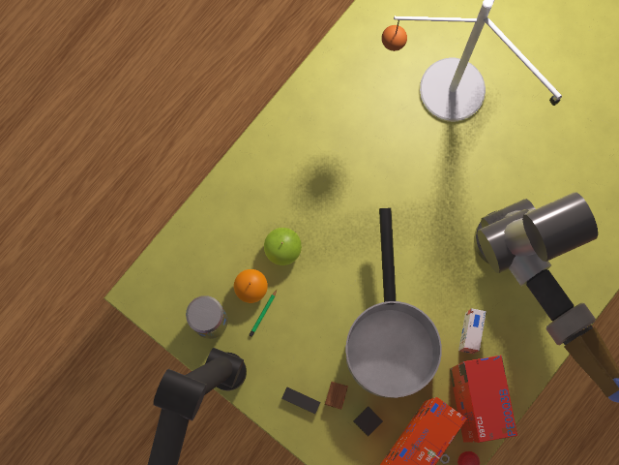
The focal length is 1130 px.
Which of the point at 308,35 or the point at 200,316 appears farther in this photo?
the point at 308,35

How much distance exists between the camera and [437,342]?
202.0cm

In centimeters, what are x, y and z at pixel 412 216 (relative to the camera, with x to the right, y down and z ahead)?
(19.5, -3.0, 213.8)

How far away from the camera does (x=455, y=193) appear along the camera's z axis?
2.15 metres

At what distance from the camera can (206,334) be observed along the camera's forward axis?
200.9cm

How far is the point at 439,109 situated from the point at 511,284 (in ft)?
1.18

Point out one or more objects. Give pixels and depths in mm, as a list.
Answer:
- block [301, 400]: 2063 mm
- pot [392, 336]: 2094 mm

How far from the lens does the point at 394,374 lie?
6.828ft

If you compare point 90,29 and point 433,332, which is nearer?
point 433,332

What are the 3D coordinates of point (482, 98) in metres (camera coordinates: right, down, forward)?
(0.331, -0.257, 2.166)

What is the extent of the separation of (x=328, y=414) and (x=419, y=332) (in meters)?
0.23

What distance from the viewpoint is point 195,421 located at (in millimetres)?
2833

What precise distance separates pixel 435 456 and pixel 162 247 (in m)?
0.65

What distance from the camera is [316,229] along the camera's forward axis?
2.13 metres

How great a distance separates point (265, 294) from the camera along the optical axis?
208.5 cm

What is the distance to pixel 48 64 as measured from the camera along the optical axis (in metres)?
3.00

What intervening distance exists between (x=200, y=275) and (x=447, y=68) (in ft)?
2.02

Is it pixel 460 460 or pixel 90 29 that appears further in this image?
pixel 90 29
